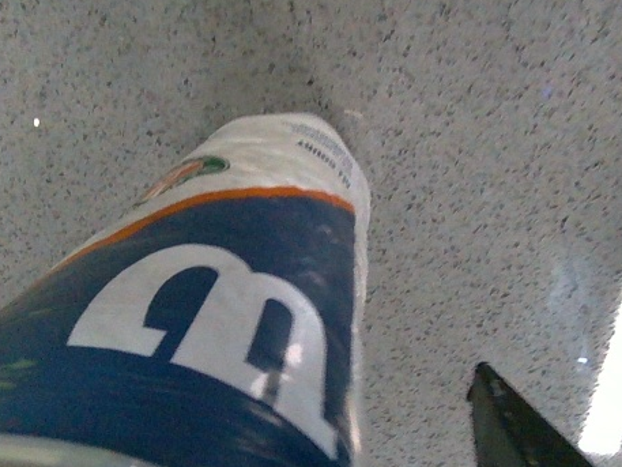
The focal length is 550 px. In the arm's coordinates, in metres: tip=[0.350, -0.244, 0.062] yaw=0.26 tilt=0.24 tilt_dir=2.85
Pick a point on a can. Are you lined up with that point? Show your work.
Can: pixel (180, 347)
Spot straight below the gripper: (445, 188)
Error right in the image ≈ -0.026 m
Error up in the image ≈ 0.021 m (measured in the arm's xy plane; from this camera angle, the point appears below the landing spot)
Image right, in the arm's axes = (cos(yaw), sin(yaw)) = (cos(0.26), sin(0.26)) = (0.966, 0.257)
Image up, in the arm's axes = (-sin(yaw), cos(yaw)) = (-0.257, 0.966)
Move = error right · image right + error up · image up = -0.026 · (0.966, 0.257) + 0.021 · (-0.257, 0.966) = (-0.031, 0.014) m
Goal = tip + move = (0.350, -0.244) + (-0.031, 0.014) = (0.319, -0.230) m
Length of the move = √((-0.031)² + 0.014²) = 0.034 m
Lined up (within 0.02 m)? 0.034 ≥ 0.02, so no
